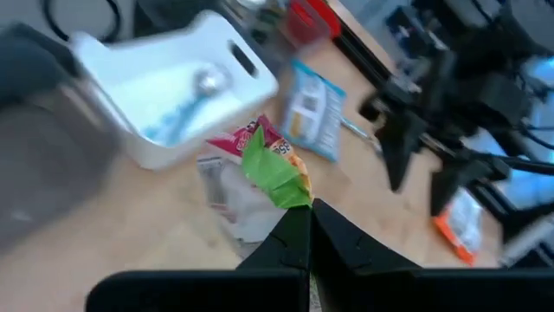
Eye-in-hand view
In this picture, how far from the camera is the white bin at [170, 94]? Approx. 14.9 in.
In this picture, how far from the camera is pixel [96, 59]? Approx. 11.0 in.
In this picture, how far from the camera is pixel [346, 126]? Approx. 21.2 in.
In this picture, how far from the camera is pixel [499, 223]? Approx. 26.3 in.
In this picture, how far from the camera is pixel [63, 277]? Approx. 9.7 in.
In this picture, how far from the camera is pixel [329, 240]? Approx. 2.9 in.
